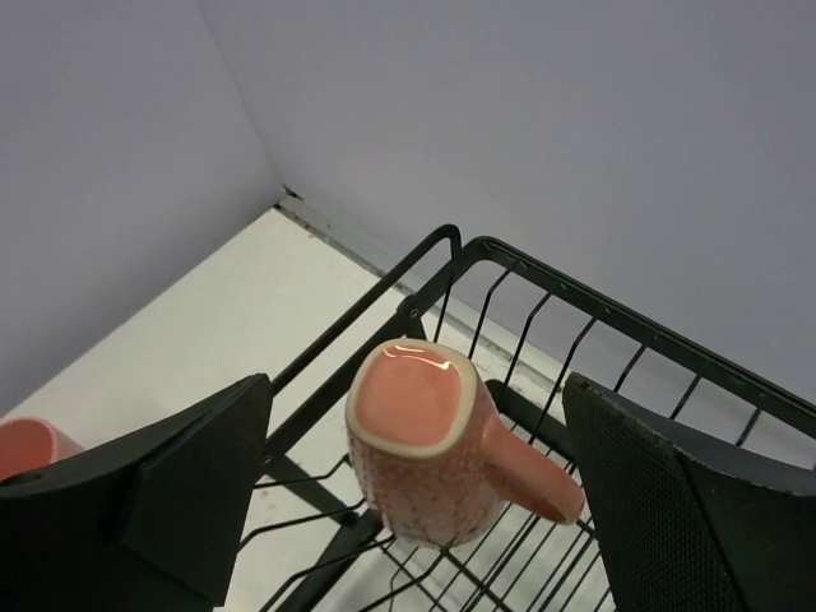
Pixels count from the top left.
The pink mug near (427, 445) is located 1.0 in from the end effector's fingertips.
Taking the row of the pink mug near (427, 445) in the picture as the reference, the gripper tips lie above it.
